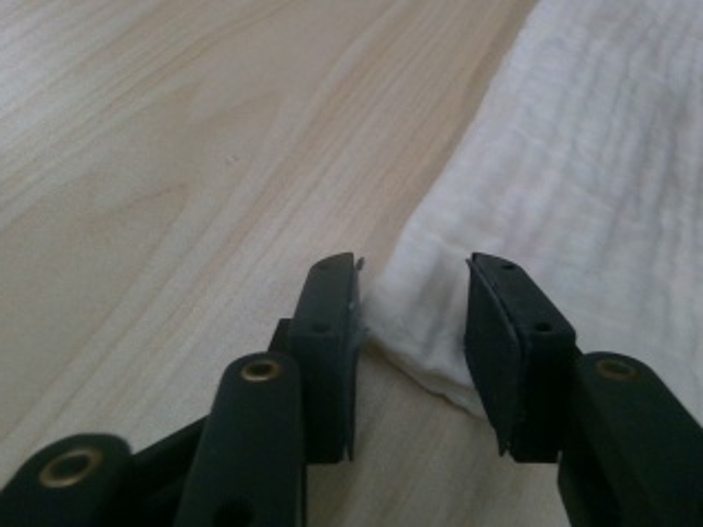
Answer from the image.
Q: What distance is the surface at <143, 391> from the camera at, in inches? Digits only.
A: 4.1
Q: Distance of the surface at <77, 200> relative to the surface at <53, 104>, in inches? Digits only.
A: 1.4
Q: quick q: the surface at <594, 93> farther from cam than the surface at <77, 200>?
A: Yep
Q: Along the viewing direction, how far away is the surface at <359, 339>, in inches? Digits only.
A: 3.7
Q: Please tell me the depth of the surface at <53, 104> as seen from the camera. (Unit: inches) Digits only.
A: 5.4
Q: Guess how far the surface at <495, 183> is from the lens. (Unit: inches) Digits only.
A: 4.7
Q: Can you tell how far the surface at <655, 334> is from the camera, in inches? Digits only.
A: 3.9
